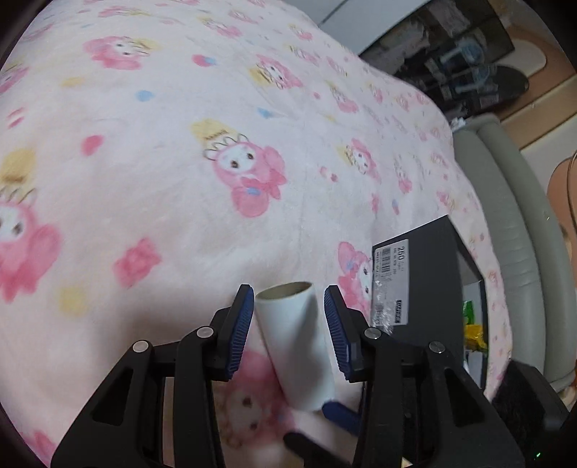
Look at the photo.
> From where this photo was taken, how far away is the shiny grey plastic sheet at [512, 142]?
not in this picture
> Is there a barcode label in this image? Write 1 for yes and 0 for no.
1
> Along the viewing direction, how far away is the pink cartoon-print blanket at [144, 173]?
4.9 inches
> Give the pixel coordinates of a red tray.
red tray not visible
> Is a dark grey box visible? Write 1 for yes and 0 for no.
1
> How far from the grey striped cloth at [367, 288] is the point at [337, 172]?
not in this picture
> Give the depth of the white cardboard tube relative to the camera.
5.1 inches
